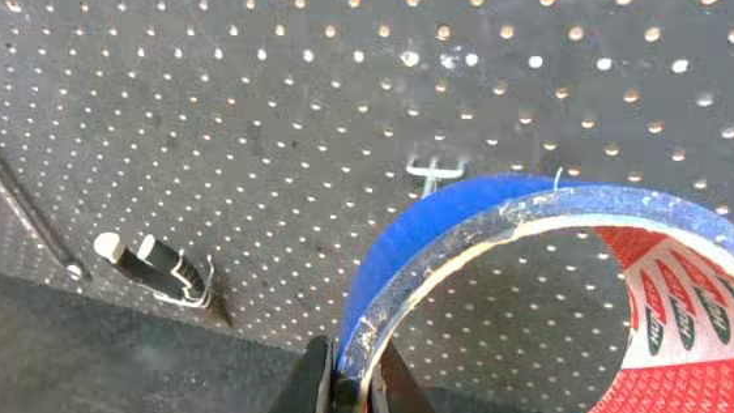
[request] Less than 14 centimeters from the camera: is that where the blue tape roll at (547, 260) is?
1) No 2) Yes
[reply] 1
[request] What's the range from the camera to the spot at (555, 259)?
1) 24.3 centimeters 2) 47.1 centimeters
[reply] 1
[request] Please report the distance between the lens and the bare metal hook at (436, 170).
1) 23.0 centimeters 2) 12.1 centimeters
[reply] 1
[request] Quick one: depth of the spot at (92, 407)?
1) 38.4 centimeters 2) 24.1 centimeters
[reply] 1
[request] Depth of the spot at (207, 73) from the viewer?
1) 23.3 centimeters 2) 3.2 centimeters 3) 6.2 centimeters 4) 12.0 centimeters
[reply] 1
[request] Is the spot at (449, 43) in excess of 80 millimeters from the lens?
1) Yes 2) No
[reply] 1
